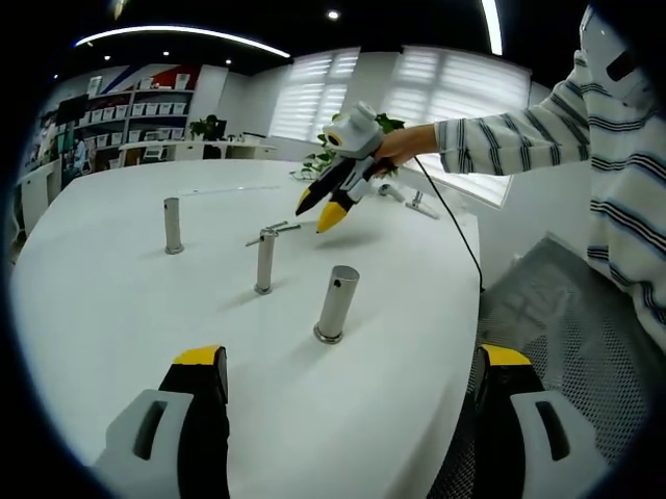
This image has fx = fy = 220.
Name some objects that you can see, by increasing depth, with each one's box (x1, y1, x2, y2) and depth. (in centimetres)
1. silver metal cylinder: [314, 266, 360, 344]; 14.8 cm
2. silver metal cylinder: [255, 229, 278, 295]; 18.3 cm
3. silver metal cylinder: [163, 198, 183, 255]; 20.3 cm
4. green potted plant: [301, 113, 405, 180]; 85.1 cm
5. white window blind: [270, 49, 359, 141]; 288.1 cm

